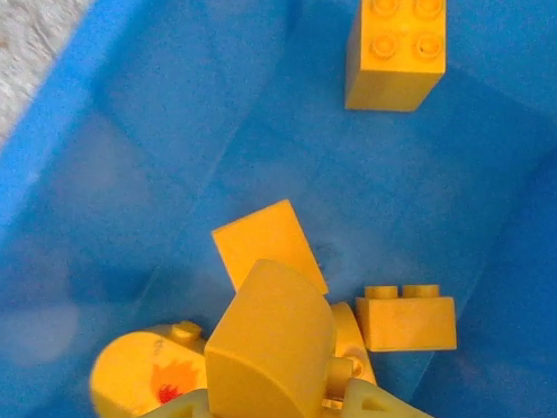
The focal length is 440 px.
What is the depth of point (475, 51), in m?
0.192
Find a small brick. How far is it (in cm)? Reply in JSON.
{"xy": [405, 317], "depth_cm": 16.3}
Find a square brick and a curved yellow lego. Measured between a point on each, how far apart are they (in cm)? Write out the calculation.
Square brick: pixel (394, 49), depth ~ 16.2 cm
Curved yellow lego: pixel (268, 348), depth ~ 7.2 cm
Gap in the image plane ~ 10.1 cm
Depth gap = 16.2 - 7.2 = 9.0 cm
Distance = sqrt(gap in the image plane**2 + depth gap**2) = sqrt(10.1**2 + 9.0**2) = 13.5 cm
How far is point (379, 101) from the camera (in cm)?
19.2
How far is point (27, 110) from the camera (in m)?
0.092
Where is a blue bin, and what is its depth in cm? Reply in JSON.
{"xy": [78, 178], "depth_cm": 10.5}
